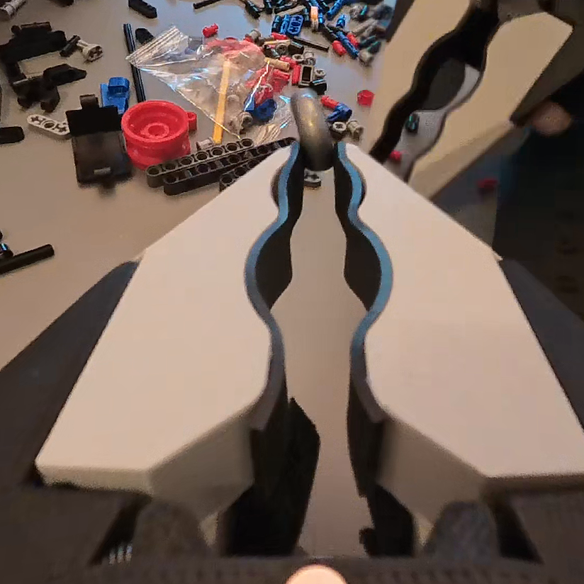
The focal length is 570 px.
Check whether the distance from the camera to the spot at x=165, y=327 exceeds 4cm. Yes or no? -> yes
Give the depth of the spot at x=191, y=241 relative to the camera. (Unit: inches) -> Looks like 3.9in.
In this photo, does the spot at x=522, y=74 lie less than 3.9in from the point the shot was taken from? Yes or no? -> no
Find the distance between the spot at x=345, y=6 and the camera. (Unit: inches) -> 14.8in or so.
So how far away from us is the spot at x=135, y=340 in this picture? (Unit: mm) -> Maybe 83mm.
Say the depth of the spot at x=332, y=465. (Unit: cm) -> Estimated at 20.6cm.
